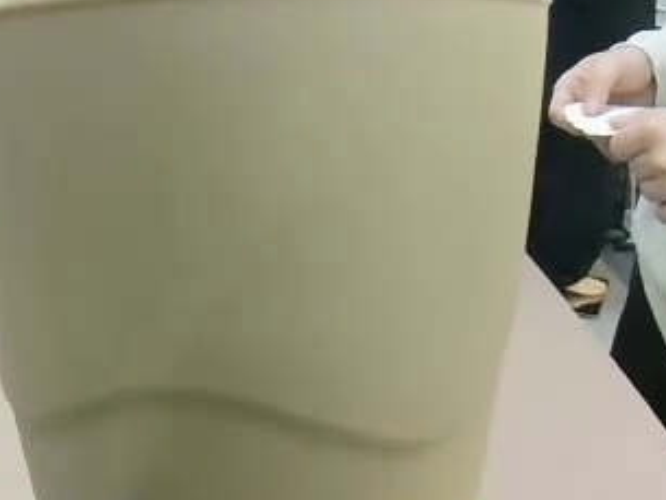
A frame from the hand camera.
Compute the depth of pixel x=433, y=494 in camera coordinates.
Answer:
Around 9.4 centimeters
Of pixel x=335, y=400 and pixel x=540, y=335, which lies nearer to the camera?
Answer:
Pixel x=335, y=400
Pixel x=649, y=490 is it farther from camera than pixel x=92, y=311? True or false?
Answer:
True
What is the depth value of pixel x=79, y=18?
Answer:
Around 6.2 centimeters
If I'm looking through this camera, how far away is pixel x=199, y=44?
Answer:
Around 6.3 centimeters
what's the real distance pixel x=199, y=44 to pixel x=79, y=18
Answer:
Around 1.1 centimeters
Calculate the distance from pixel x=335, y=400 to pixel x=433, y=494.
Answer:
Around 2.4 centimeters
